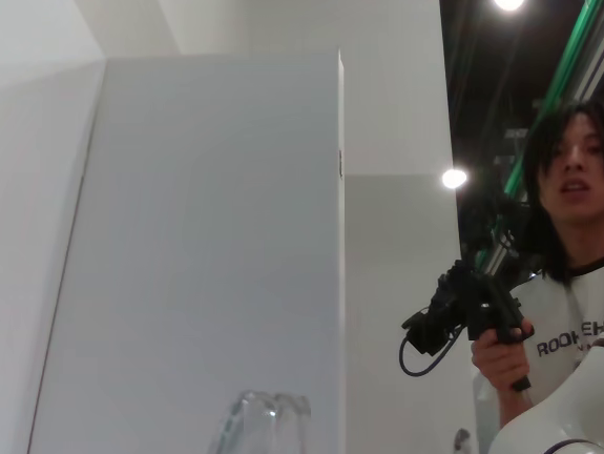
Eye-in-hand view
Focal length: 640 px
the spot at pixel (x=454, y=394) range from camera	174.7 centimetres.
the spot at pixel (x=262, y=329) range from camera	82.6 centimetres.
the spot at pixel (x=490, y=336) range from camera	87.3 centimetres.
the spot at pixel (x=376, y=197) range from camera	207.3 centimetres.
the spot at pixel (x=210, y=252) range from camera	87.9 centimetres.
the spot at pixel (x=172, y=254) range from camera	88.4 centimetres.
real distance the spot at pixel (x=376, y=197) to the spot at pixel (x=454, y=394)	66.5 centimetres.
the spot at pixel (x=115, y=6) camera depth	117.7 centimetres.
